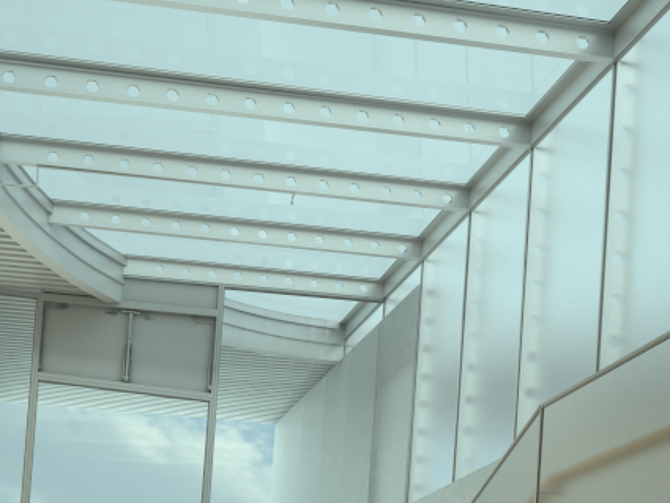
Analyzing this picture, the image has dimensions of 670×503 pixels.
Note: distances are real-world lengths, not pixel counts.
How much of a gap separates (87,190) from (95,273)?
1.69 meters

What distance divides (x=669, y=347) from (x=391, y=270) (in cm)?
1151

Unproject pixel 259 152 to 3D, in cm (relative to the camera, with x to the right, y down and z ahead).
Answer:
(-66, -82, 1278)

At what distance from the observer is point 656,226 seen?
8934 millimetres

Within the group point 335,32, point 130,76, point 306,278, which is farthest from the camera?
point 306,278

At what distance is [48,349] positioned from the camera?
15.6m

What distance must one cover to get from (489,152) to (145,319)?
17.0 feet

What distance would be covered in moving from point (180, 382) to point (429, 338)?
3.25 metres

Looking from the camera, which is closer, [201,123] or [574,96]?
[574,96]

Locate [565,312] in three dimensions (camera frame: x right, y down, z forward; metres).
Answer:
(1.73, 0.45, 10.34)

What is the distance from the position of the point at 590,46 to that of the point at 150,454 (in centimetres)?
752

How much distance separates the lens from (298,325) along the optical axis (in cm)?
1630

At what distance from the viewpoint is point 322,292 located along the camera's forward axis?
54.0 feet

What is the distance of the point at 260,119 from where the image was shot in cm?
1141

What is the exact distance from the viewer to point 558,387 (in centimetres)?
1020

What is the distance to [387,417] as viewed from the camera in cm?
1549

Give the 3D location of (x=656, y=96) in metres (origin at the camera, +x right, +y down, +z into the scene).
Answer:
(2.11, -0.97, 9.34)

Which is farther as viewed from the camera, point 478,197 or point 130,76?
point 478,197

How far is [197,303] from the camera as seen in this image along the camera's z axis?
635 inches

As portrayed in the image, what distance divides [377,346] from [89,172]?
16.0 feet

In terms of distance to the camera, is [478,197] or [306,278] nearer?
[478,197]

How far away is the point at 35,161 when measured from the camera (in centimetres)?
1265

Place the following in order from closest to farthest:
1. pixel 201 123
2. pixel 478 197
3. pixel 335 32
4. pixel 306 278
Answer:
pixel 335 32
pixel 201 123
pixel 478 197
pixel 306 278
